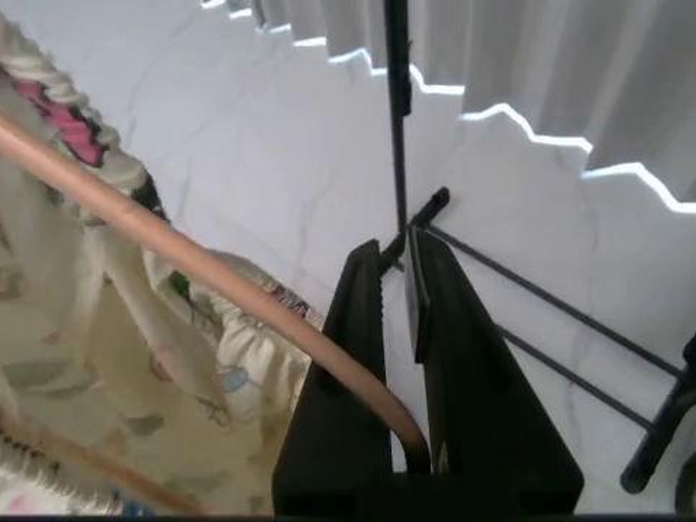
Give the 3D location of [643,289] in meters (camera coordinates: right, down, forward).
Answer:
(0.716, 0.068, 1.123)

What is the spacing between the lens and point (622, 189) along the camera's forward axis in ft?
4.152

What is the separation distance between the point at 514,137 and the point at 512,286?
502mm

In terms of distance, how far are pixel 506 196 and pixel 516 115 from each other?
1.035 ft

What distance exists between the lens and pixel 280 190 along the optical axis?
142.2 centimetres

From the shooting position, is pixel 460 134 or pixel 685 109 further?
pixel 460 134

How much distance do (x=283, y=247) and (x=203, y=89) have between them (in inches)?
29.87

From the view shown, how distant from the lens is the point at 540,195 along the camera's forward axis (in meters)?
1.298

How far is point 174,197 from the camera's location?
1459 mm

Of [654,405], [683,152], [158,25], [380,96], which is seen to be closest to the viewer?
[654,405]

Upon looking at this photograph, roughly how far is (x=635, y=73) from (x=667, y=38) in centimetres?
11.2

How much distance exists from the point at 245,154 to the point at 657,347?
49.36 inches

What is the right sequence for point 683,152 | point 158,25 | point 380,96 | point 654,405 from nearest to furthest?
point 654,405, point 683,152, point 380,96, point 158,25

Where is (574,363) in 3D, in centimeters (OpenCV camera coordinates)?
(51.8, 23.4, 106.3)

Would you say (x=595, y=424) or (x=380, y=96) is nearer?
(x=595, y=424)

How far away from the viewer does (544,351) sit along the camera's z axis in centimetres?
108.7

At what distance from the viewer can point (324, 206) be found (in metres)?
1.374

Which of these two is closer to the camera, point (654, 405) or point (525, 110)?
point (654, 405)

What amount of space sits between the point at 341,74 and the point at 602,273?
105.8cm

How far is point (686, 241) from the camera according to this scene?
1164mm

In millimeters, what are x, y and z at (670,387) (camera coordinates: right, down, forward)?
(700, 276, 1001)

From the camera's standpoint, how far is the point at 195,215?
1.419 metres

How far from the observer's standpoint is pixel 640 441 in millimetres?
961
